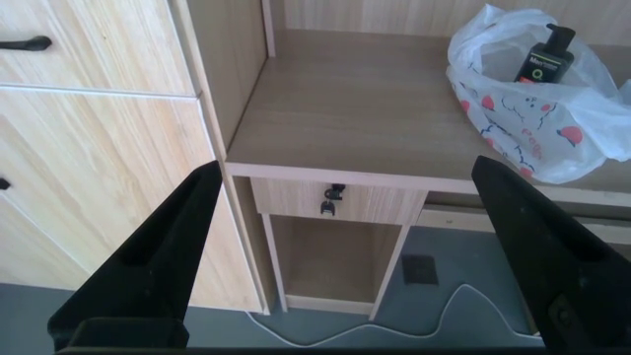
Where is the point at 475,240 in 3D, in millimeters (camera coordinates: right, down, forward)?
(549, 182, 1124)

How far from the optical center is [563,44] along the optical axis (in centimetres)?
49.3

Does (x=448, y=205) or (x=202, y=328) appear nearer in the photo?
(x=448, y=205)

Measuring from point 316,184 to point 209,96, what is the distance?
0.644 feet

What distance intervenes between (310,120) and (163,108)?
22.3 centimetres

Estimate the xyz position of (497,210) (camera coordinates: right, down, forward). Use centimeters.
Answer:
(6.3, 0.8, 11.3)

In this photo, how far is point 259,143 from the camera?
1.631ft

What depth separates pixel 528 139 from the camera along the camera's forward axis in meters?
0.444

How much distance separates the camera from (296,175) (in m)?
0.473

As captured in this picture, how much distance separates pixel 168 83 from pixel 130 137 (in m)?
0.121

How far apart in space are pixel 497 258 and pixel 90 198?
3.760 ft

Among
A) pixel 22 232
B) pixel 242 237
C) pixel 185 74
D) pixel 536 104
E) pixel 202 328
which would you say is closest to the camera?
pixel 185 74

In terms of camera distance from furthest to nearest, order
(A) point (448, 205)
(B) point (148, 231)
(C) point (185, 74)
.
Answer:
(A) point (448, 205) > (C) point (185, 74) > (B) point (148, 231)

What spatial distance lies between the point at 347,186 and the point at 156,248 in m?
0.415

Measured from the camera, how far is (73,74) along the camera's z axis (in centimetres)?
38.3

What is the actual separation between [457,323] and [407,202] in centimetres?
64.0

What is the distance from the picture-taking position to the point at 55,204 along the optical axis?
59.4cm

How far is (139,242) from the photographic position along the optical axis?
8.7 centimetres

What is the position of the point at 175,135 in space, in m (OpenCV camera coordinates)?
(-0.194, -0.071, 0.440)

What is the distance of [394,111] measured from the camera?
21.64 inches

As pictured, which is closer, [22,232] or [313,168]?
[313,168]

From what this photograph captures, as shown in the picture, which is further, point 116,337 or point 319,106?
point 319,106

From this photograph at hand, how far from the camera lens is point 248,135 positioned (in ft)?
1.667
